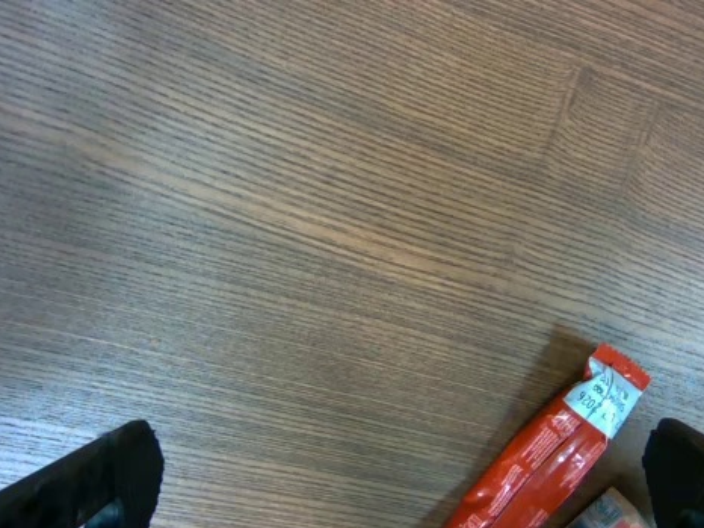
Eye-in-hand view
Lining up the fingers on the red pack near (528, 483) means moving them 4.9 cm right and 9.1 cm down.
